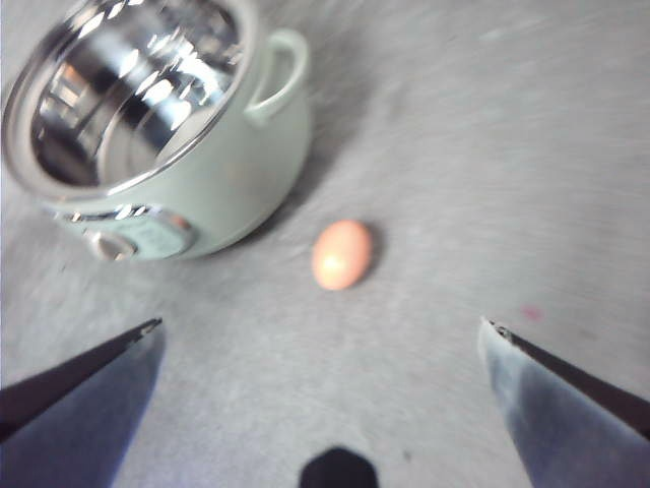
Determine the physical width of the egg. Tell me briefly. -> Just about 1.8in.
